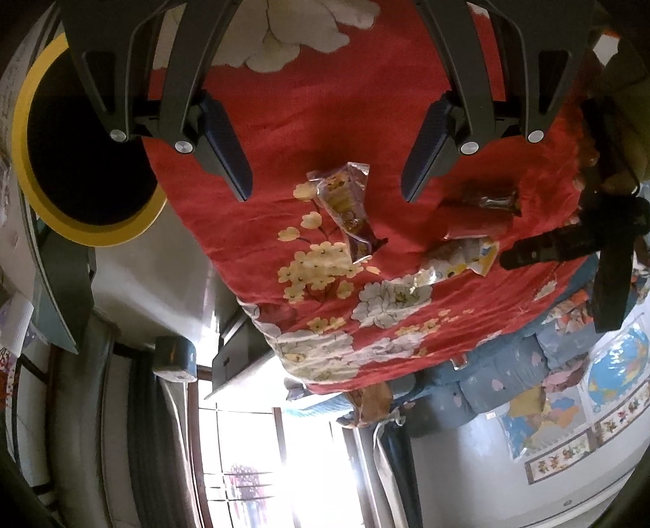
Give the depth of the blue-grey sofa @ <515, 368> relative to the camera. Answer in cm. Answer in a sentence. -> Its depth is about 171.9cm.
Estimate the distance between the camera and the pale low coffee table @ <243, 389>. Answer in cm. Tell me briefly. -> 101.7cm from the camera.
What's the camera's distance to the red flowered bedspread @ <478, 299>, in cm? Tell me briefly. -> 35.0cm or so.
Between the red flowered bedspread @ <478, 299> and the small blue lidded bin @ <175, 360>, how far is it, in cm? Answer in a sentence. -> I get 157.7cm.
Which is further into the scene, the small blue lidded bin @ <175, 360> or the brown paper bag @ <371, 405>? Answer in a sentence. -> The small blue lidded bin sits farther back.
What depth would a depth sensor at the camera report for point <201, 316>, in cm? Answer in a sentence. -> It's 124.8cm away.
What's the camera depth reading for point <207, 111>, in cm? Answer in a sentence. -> It's about 6.2cm away.
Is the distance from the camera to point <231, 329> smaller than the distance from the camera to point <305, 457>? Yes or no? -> Yes
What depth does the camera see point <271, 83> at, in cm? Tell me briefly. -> Roughly 10.3cm.
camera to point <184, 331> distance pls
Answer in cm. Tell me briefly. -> 133.3cm from the camera.
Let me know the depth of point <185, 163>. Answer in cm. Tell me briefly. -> Somewhere near 12.9cm.
